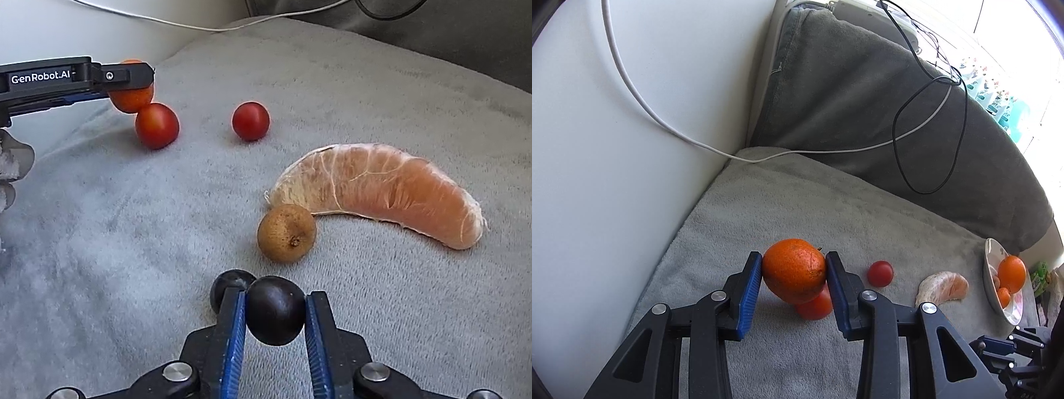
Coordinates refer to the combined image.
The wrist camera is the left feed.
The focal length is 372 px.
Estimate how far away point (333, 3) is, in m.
0.318
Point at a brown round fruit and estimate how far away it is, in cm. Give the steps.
Location: (286, 233)
Endpoints: (277, 263), (296, 204)
Apparent size = sqrt((296 - 277)^2 + (263 - 204)^2) = 62 px
Actual size ≈ 2.8 cm
Distance from the camera = focal length * actual size / apparent size = 372 * 2.8 / 62 = 16.8 cm
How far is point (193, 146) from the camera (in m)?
0.252
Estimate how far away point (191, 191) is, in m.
0.223
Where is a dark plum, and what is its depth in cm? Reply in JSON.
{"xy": [274, 309], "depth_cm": 11.6}
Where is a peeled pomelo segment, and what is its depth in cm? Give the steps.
Location: (381, 192)
Endpoints: (373, 219), (390, 146)
Apparent size = sqrt((390 - 373)^2 + (219 - 146)^2) = 75 px
Actual size ≈ 3.7 cm
Distance from the camera = focal length * actual size / apparent size = 372 * 3.7 / 75 = 18.4 cm
